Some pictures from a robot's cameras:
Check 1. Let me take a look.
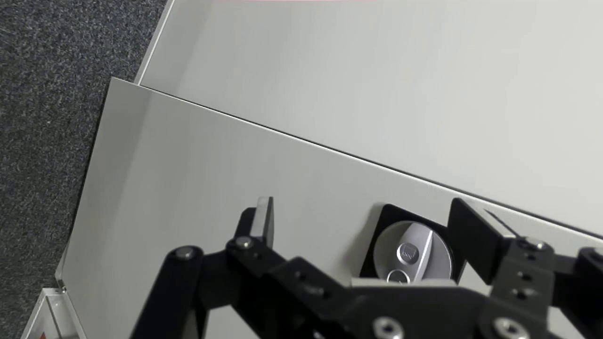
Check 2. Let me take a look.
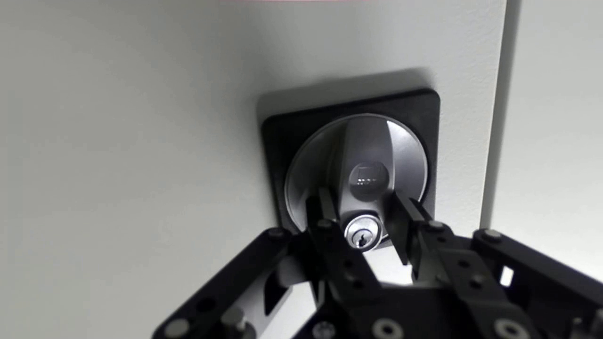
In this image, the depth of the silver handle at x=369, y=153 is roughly 15.6 cm.
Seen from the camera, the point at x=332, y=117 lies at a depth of 15.3 cm.
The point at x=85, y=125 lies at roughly 13.9 cm from the camera.
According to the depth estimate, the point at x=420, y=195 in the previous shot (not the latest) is 30.9 cm from the camera.
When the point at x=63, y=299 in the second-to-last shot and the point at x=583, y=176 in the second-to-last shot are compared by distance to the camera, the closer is the point at x=583, y=176 in the second-to-last shot.
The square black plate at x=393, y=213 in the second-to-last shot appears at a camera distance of 32.3 cm.
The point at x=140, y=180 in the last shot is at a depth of 15.4 cm.
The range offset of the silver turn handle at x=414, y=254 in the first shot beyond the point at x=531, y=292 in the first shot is 21.3 cm.
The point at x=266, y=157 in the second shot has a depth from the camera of 15.6 cm.
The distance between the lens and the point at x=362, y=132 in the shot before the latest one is 45.1 cm.
